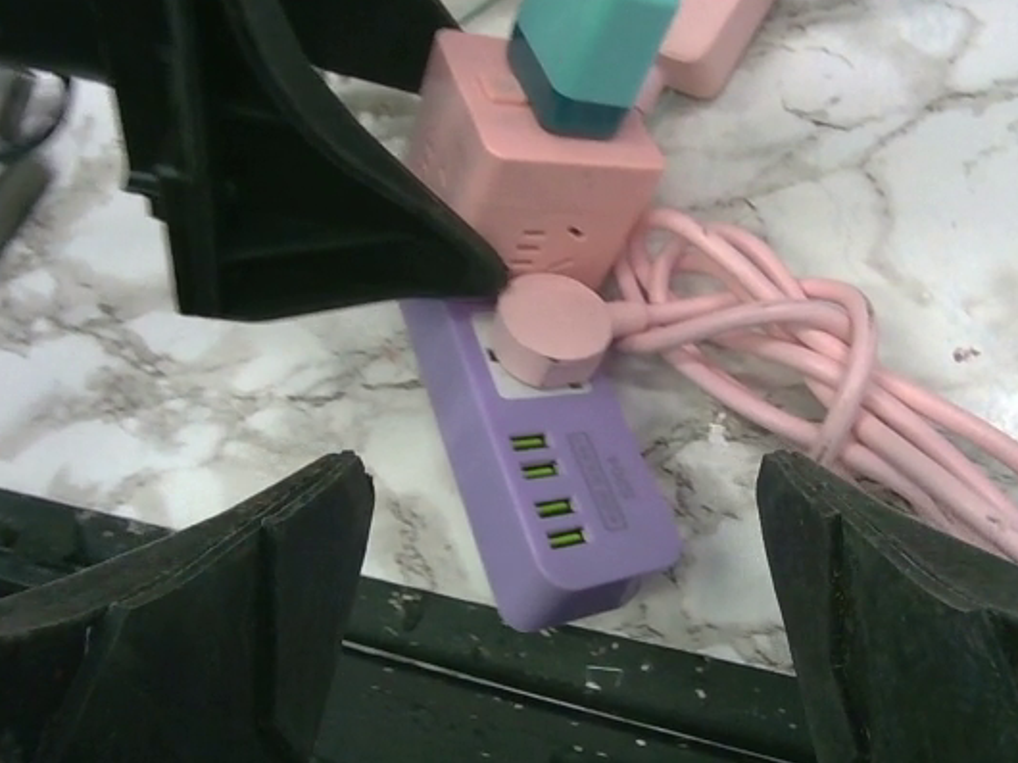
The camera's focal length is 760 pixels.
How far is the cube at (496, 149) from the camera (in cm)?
23.5
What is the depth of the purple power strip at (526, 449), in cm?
23.6
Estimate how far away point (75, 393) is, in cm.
39.0
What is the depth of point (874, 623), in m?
0.094
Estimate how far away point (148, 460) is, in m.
0.359
